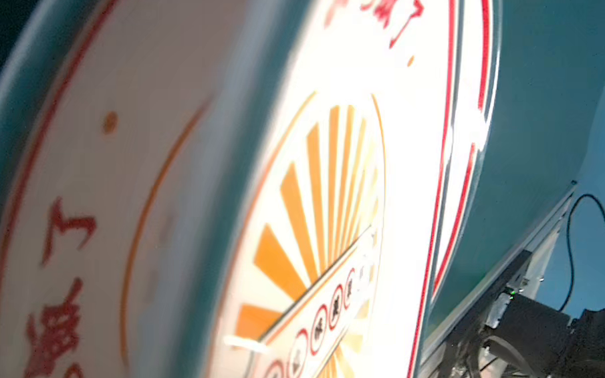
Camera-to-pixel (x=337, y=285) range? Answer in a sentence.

The depth is 14.1cm.

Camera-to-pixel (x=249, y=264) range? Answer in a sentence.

The depth is 9.5cm.

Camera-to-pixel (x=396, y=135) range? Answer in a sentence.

The depth is 14.5cm.

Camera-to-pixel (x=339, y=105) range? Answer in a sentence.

The depth is 10.8cm.

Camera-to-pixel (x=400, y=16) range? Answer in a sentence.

The depth is 11.3cm.

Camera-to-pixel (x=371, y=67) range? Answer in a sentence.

The depth is 11.4cm.

